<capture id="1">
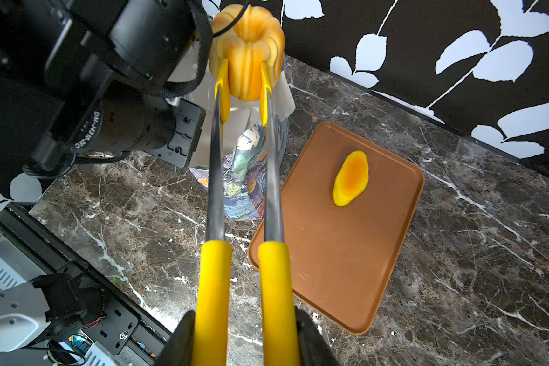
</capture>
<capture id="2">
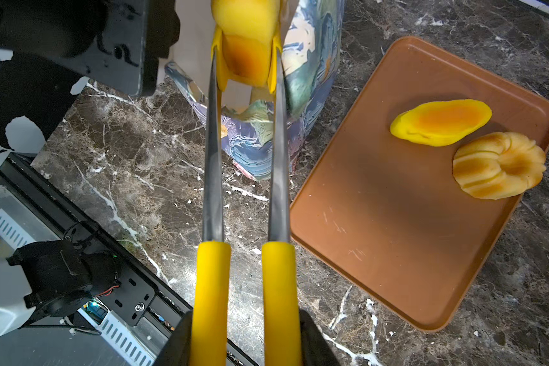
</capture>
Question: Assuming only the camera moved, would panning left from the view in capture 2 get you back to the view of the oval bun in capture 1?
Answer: no

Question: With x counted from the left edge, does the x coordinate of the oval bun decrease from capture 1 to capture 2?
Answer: no

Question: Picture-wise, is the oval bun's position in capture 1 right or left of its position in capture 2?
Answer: left

